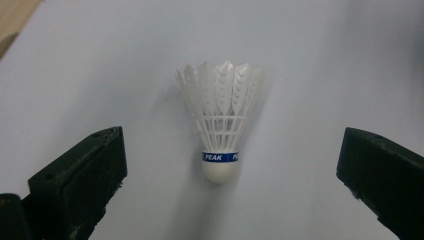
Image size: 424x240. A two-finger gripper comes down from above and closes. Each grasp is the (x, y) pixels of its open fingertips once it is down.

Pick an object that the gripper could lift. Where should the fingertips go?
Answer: [[180, 133], [274, 82]]

